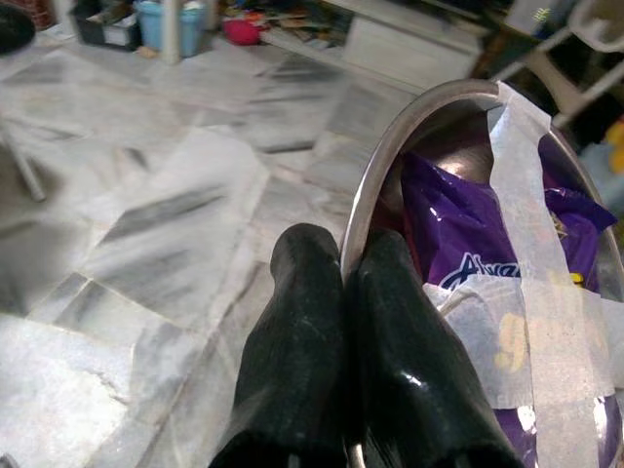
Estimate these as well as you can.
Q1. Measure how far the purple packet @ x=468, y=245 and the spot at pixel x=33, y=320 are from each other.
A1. 94.5 cm

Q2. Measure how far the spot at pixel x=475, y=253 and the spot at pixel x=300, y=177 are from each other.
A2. 117.2 cm

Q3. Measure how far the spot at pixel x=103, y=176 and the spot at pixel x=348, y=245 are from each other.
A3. 116.3 cm

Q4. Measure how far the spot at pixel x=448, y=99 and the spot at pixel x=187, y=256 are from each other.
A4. 93.0 cm

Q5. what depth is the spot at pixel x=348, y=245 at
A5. 8.7 cm

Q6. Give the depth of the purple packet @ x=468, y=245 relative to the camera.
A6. 11.4 cm

